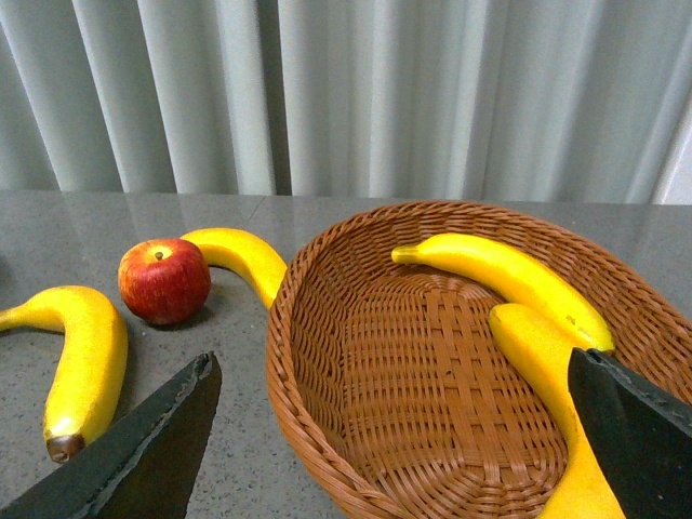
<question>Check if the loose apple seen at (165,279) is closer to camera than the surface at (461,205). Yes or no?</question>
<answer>yes</answer>
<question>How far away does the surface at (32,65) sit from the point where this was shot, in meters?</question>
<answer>0.561 m</answer>
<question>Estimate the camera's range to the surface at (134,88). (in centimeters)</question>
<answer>58.9 cm</answer>
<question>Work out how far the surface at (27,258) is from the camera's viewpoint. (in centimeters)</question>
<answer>46.7 cm</answer>
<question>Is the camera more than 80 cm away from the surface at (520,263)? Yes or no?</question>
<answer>no</answer>
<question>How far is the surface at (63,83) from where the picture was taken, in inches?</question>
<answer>23.0 in</answer>
